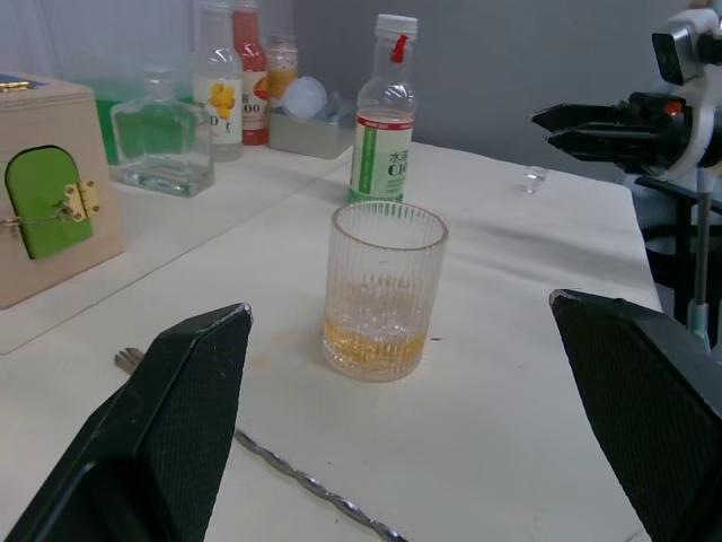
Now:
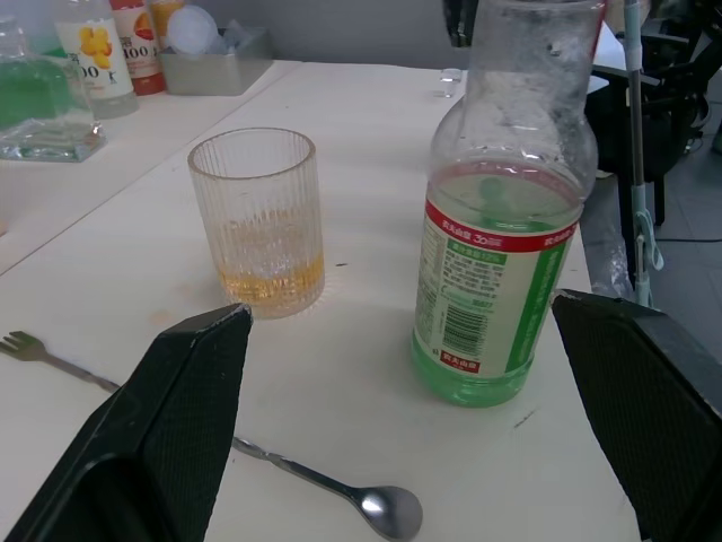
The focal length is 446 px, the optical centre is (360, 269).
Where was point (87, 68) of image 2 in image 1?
[210, 116]
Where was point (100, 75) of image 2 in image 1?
[219, 123]
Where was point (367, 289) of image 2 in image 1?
[459, 369]
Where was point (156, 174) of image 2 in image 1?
[256, 220]
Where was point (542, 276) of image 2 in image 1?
hidden
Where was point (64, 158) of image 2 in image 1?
[175, 191]
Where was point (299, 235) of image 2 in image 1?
[416, 307]
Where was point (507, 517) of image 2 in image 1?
out of view
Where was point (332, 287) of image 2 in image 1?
[425, 360]
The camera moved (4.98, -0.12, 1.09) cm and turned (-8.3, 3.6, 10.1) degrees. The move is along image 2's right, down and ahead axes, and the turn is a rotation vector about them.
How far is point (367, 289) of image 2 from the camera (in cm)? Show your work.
Same point in image 1: (459, 369)
Lens distortion: small
Without the rotation = (459, 369) rotated by (8.3, -3.6, -10.1) degrees = (438, 287)
Shift in x = 438 - 367 = 71 px
Pixels from centre = 438 - 360 = 78 px
Depth = (focal length * move right - pixels from centre * move ahead) / shift = (446 * 4.98 - 78 * 1.09) / 71 = (2221.08 - 85.02) / 71 = 2136.06 / 71 = 30.1 cm
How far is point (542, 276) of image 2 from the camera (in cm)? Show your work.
Same point in image 1: hidden, so can't triangulate
Depth by eye ~ 17.7 cm
